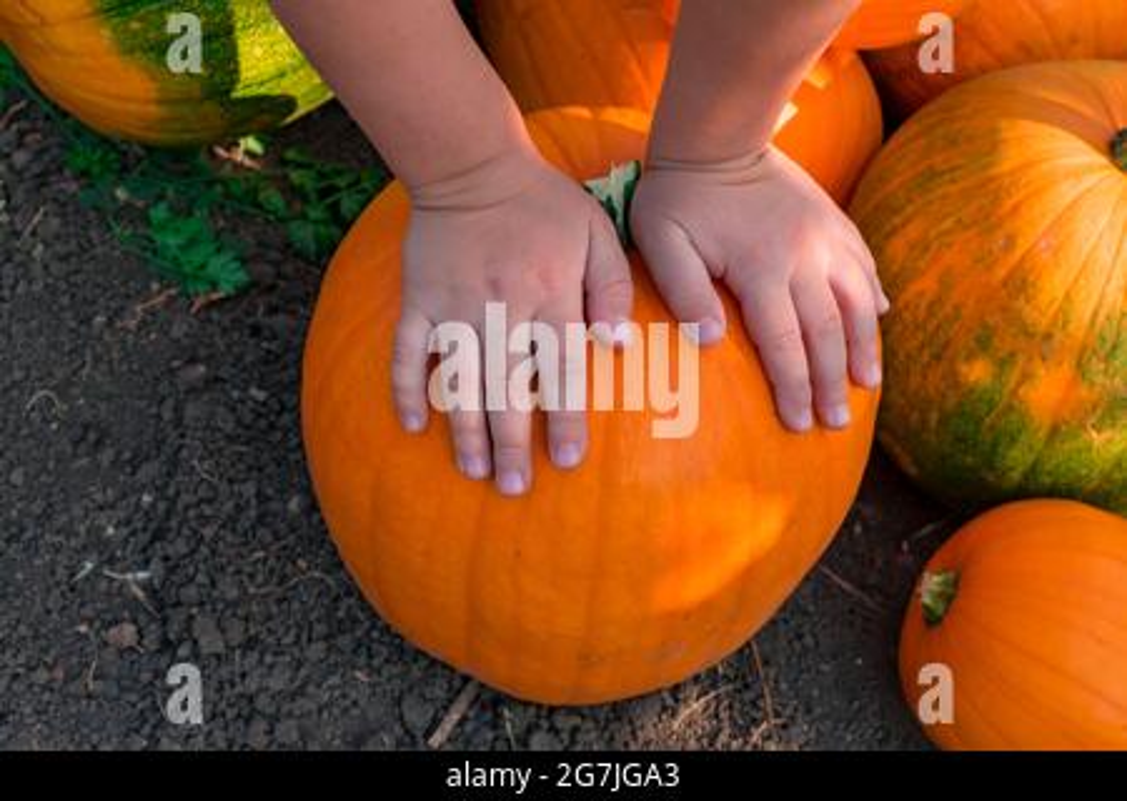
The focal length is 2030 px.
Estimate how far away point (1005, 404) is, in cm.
87.6
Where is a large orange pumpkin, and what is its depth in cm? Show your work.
Location: (584, 529)
Endpoints: (304, 384), (795, 584)
Span in pixels = √((795 - 304)² + (584 - 384)²) = 530 px
Physical span ≈ 20.5 cm
Distance from the camera = focal length × physical span / span in pixels = 2030 × 20.5 / 530 = 78.5 cm
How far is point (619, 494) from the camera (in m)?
0.759
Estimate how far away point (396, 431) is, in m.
0.774
